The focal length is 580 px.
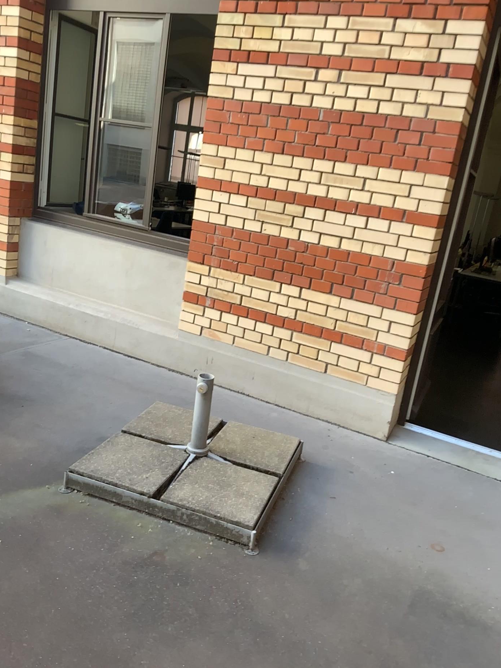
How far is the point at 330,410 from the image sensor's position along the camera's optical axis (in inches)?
142

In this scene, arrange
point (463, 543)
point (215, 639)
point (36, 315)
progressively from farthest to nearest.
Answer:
point (36, 315)
point (463, 543)
point (215, 639)

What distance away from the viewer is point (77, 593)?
1.94m

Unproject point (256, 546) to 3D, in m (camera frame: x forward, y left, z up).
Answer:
(2.32, -0.02, -0.85)

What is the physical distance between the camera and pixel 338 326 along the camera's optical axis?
11.5ft

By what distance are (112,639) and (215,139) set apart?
2.90 metres

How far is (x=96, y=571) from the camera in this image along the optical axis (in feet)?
6.71

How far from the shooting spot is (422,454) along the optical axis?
3.40 meters

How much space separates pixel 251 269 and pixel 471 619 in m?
2.30

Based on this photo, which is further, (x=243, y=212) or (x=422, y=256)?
(x=243, y=212)

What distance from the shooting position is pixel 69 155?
483cm

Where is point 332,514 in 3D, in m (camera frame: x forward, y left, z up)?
(2.62, -0.37, -0.81)

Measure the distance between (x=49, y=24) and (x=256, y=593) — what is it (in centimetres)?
435

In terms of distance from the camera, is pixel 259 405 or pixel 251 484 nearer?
pixel 251 484

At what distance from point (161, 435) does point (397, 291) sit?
61.1 inches

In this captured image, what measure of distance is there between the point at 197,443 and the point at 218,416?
736mm

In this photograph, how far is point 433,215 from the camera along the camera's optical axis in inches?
124

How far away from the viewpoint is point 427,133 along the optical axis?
3093 mm

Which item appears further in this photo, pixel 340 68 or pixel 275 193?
pixel 275 193

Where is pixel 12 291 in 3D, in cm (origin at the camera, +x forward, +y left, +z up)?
(459, 189, 34)

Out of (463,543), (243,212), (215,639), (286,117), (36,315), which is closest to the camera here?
(215,639)

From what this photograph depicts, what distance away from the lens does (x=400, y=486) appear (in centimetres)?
296

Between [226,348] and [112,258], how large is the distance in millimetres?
1219
